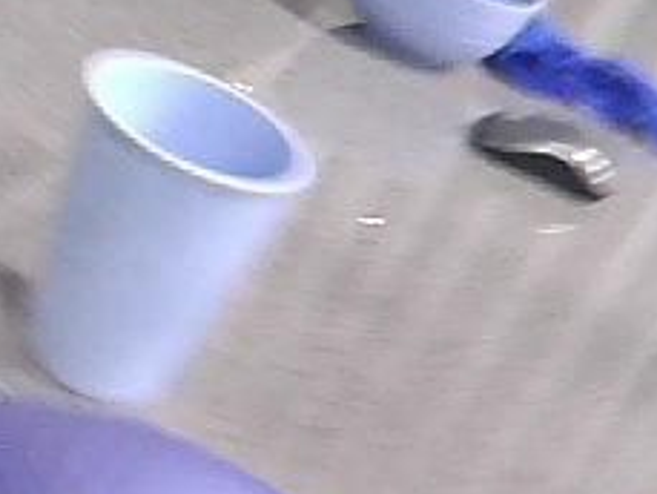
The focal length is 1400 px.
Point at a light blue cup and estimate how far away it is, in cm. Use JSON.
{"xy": [185, 176], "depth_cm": 45.6}
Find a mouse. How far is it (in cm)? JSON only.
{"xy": [535, 145], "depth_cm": 88.7}
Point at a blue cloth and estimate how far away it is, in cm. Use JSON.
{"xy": [540, 58], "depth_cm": 107.8}
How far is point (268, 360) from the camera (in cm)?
58.1
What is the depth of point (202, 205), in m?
0.463
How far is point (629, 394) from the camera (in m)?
0.697
